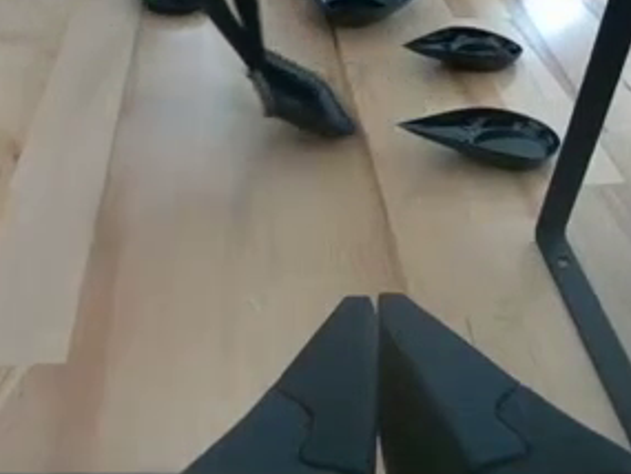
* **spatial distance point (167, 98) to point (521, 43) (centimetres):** 25.2
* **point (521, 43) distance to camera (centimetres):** 50.0
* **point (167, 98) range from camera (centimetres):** 42.1
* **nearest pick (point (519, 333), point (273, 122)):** point (519, 333)
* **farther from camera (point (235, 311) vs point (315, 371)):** point (235, 311)
